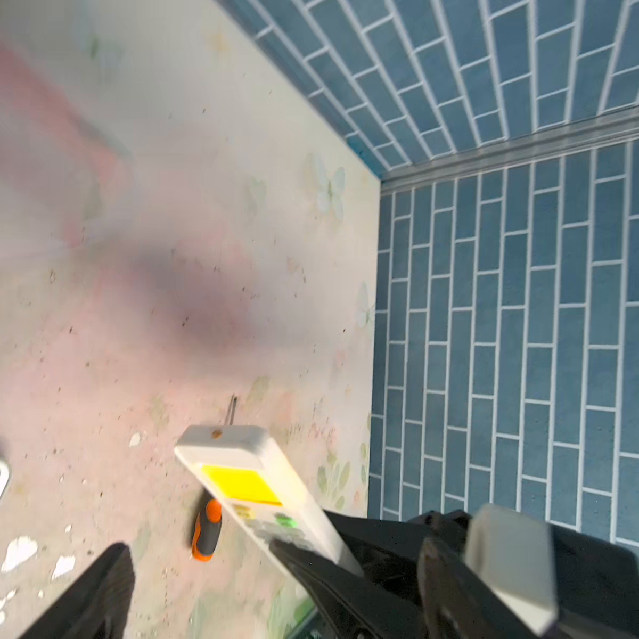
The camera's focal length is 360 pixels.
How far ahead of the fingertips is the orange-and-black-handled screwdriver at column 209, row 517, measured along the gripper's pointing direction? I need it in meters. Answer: ~0.186 m.
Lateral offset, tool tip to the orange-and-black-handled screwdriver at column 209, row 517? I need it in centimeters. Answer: Left: 5.9 cm.
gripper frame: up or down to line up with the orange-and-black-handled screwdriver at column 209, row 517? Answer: Down.
